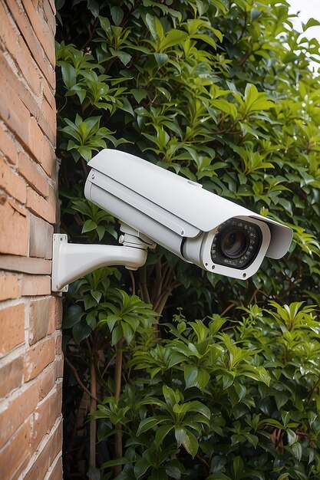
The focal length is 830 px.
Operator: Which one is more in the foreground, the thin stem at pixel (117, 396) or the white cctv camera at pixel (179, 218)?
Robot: the white cctv camera
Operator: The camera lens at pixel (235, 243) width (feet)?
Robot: 0.3ft
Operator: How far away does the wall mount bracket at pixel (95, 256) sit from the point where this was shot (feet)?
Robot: 4.3ft
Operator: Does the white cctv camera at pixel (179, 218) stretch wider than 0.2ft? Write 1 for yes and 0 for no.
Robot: 1
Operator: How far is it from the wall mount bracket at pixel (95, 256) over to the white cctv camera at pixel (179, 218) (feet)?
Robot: 0.6ft
